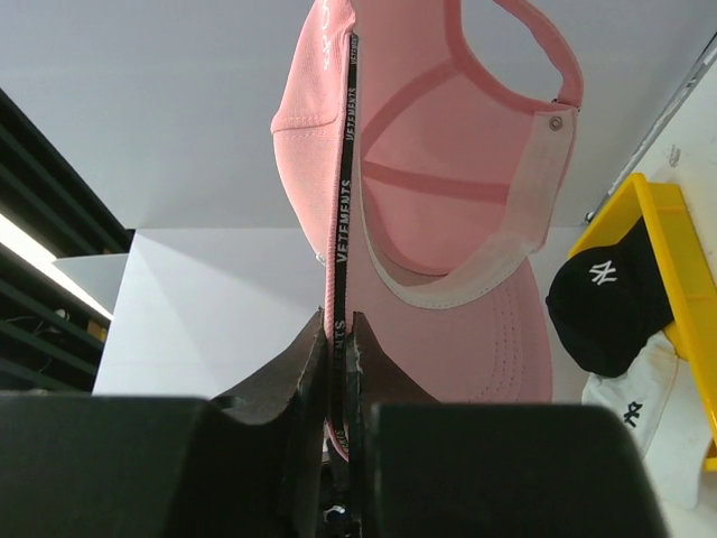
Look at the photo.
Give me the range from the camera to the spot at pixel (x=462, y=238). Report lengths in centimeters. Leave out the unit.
24.0

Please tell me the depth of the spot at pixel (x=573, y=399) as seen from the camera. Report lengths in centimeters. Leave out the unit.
75.8

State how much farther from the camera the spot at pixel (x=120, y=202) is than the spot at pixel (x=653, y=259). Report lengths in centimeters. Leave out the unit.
25.9

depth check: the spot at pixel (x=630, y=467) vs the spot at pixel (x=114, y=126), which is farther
spot at pixel (x=114, y=126)

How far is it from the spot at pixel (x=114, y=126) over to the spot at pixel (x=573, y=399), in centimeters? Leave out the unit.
89.1

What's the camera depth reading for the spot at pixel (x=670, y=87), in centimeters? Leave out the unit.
62.2

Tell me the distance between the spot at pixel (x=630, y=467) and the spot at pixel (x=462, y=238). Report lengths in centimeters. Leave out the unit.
21.4

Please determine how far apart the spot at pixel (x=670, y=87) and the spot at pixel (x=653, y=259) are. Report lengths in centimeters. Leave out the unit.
25.1

